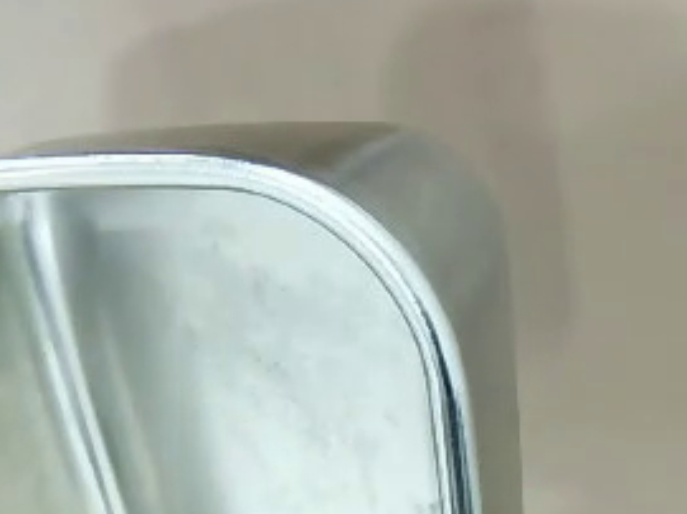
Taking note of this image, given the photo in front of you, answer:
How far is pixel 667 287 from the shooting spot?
0.346m

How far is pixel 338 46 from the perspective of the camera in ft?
1.276

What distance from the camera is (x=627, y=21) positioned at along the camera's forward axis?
32.9cm

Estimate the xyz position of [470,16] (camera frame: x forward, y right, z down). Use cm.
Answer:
(35.8, 4.8, -9.6)

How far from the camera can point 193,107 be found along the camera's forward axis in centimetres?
43.3

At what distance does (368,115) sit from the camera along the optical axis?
0.390 metres

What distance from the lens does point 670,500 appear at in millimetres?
365

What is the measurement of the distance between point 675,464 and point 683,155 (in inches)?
5.10

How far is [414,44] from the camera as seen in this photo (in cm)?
37.3

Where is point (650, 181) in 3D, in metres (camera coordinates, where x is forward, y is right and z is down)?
(0.339, 0.115, -0.031)

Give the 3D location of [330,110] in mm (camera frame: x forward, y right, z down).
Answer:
(399, -6, -64)

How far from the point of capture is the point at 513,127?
0.361m

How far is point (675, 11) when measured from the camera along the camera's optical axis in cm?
31.9
